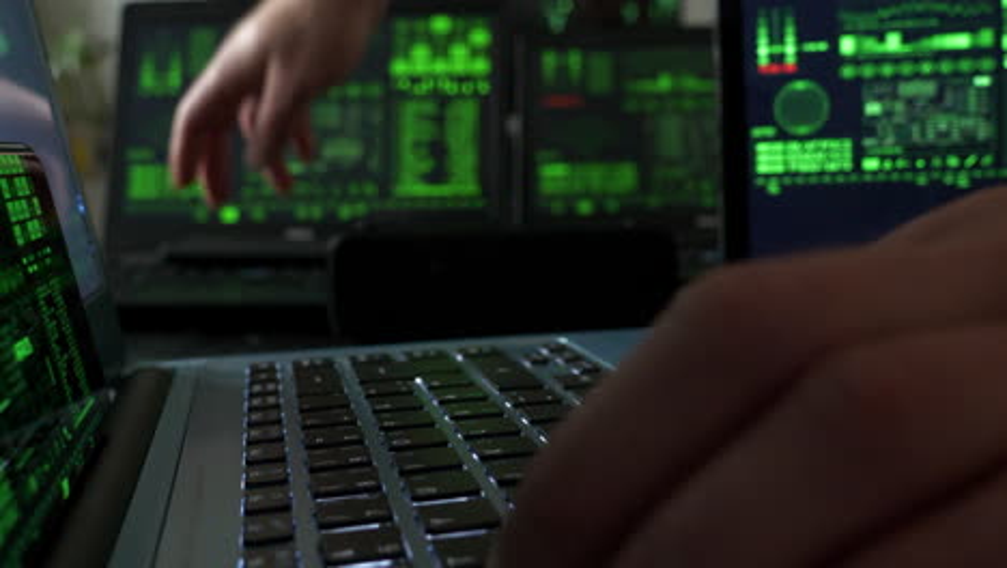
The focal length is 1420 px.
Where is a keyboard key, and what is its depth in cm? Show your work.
Position in the image: (459, 517)
Opposite edges: (420, 517), (498, 515)
Size in pixels = √((498 − 420)² + (517 − 515)²) = 78 px
True size ≈ 1.4 cm
Depth = focal length × true size ÷ size in pixels = 1420 × 1.4 ÷ 78 = 25.5 cm
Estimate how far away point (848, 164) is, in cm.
37.1
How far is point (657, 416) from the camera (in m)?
0.21
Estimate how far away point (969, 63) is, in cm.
36.7
